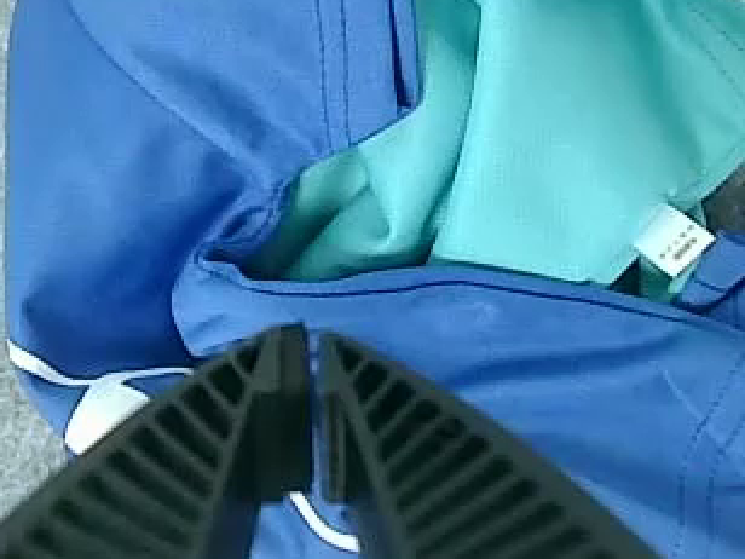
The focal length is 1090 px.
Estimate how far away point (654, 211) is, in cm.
25.8
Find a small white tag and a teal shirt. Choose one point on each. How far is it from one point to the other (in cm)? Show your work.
Small white tag: at (671, 240), depth ≈ 25.9 cm
Teal shirt: at (601, 81), depth ≈ 25.4 cm
Gap across the image ≈ 4.1 cm
Depth gap = 25.9 - 25.4 = 0.5 cm
Straight-line distance = √(gap across the image² + depth gap²) = √(4.1² + 0.5²) = 4.1 cm
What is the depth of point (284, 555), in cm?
25.4
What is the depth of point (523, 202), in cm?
26.0
